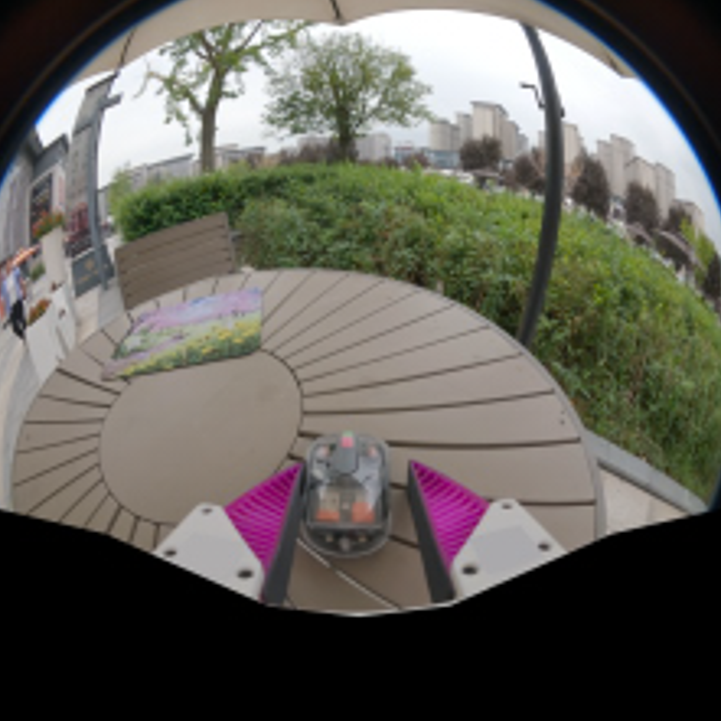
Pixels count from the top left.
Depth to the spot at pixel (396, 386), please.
295 mm
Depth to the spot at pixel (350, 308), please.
434 mm
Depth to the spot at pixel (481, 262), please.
1429 mm
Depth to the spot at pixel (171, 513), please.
166 mm
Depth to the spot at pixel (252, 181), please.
2986 mm
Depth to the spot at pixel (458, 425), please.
251 mm
